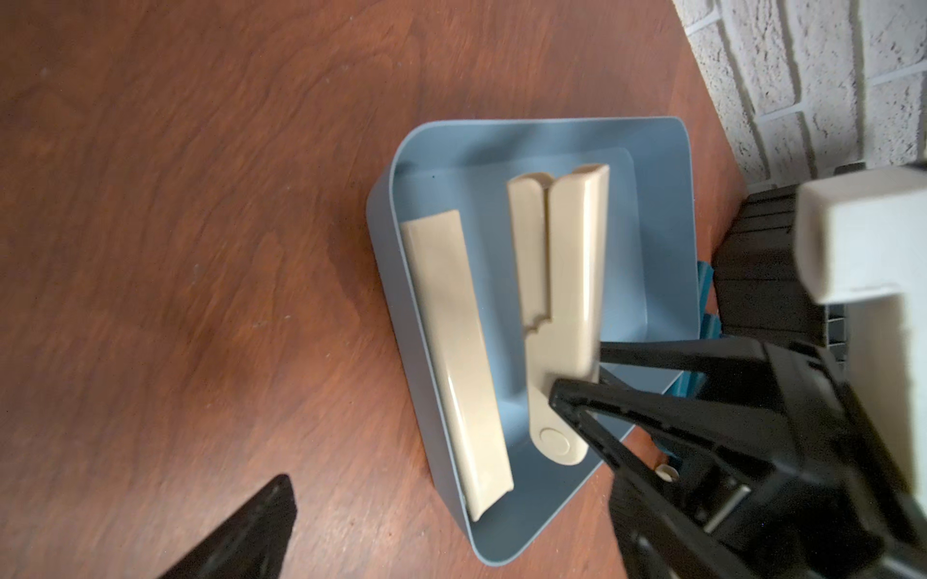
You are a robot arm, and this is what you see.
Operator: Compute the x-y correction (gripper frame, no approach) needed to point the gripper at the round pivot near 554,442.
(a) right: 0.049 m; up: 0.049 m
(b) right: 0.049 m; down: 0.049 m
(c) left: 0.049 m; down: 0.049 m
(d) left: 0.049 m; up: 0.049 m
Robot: b
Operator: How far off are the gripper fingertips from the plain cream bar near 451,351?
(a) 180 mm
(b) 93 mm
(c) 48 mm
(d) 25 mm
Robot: c
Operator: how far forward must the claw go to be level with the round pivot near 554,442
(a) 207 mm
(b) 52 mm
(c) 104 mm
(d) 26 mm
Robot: b
